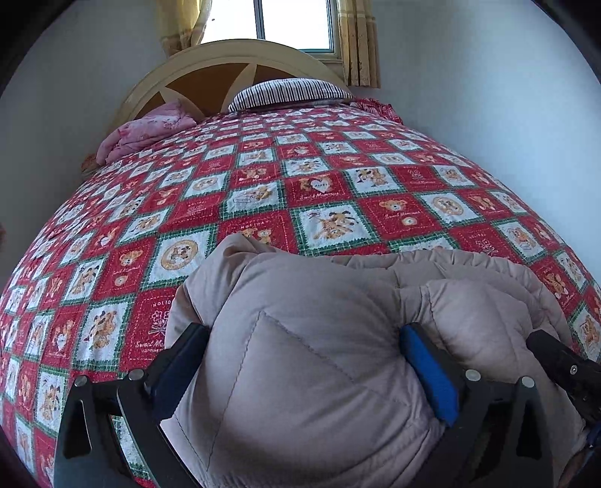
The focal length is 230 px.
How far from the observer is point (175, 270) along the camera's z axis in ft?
0.732

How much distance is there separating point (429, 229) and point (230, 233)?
23.2cm

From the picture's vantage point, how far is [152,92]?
894 millimetres

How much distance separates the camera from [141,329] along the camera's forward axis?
6.70 inches

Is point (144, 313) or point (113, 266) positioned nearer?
point (144, 313)

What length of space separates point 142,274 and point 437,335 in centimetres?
28.7

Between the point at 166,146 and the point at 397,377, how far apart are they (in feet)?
3.058

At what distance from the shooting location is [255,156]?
45.2 centimetres

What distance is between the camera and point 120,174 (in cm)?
54.8

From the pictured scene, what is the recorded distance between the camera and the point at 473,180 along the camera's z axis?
33.9 centimetres

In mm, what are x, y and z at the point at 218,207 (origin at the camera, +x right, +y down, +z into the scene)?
(-117, -68, 302)

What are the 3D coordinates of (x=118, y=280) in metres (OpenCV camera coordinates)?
(-0.227, 0.030, 0.218)

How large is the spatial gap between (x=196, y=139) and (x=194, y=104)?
2.156ft

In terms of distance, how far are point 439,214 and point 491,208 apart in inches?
4.94

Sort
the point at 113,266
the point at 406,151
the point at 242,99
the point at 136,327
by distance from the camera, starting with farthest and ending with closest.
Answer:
the point at 242,99 → the point at 406,151 → the point at 113,266 → the point at 136,327

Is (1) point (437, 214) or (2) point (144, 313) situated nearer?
(2) point (144, 313)

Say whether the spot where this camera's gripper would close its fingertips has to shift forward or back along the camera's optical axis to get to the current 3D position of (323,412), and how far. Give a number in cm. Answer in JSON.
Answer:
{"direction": "back", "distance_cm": 4.6}

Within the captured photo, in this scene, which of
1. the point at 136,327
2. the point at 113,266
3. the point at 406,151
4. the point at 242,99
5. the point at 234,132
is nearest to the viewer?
the point at 136,327

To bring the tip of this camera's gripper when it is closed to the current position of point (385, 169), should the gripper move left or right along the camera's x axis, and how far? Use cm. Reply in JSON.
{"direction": "right", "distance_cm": 13.9}

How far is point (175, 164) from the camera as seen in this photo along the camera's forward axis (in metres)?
0.497

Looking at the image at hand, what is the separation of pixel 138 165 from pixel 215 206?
1.770ft

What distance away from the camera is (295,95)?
3.031 feet

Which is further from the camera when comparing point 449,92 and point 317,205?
point 449,92

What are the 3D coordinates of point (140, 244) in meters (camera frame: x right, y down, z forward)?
(-0.223, -0.016, 0.263)

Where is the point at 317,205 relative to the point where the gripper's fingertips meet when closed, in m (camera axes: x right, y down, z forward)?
(0.019, -0.099, 0.156)

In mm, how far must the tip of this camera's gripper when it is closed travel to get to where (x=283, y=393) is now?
49

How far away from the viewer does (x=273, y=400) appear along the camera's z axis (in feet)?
0.287
